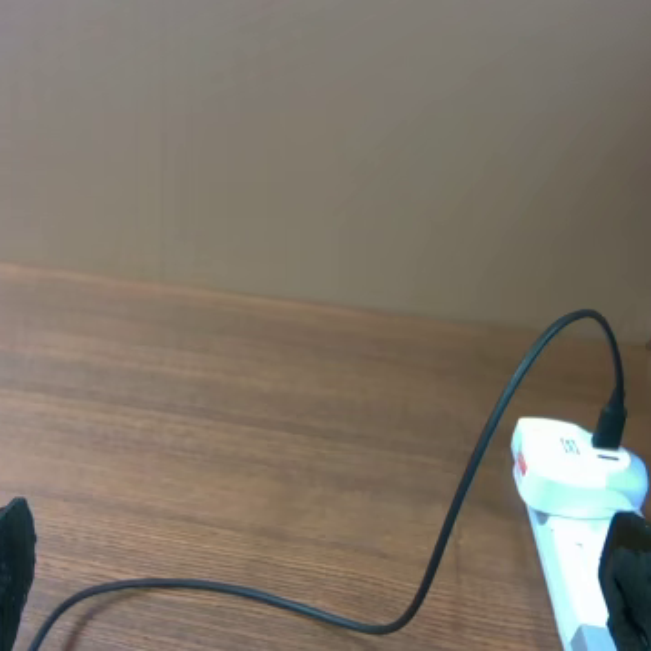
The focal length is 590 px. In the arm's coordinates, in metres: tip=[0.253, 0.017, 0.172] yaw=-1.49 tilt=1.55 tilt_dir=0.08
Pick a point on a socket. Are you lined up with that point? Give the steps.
Socket: pixel (577, 510)
Spot straight below the gripper: below the image
Error right in the image ≈ 0.158 m
Error up in the image ≈ 0.183 m
Image right, in the arm's axes = (cos(yaw), sin(yaw)) = (cos(-1.49), sin(-1.49)) = (0.081, -0.997)
Image up, in the arm's axes = (-sin(yaw), cos(yaw)) = (0.997, 0.081)
Move = error right * image right + error up * image up = 0.158 * (0.081, -0.997) + 0.183 * (0.997, 0.081) = (0.195, -0.143) m
New position = tip + move = (0.253, 0.017) + (0.195, -0.143) = (0.448, -0.126) m
Distance to move = sqrt(0.195^2 + (-0.143)^2) = 0.242 m
Lined up (within 0.02 m)? 0.242 >= 0.02, so no
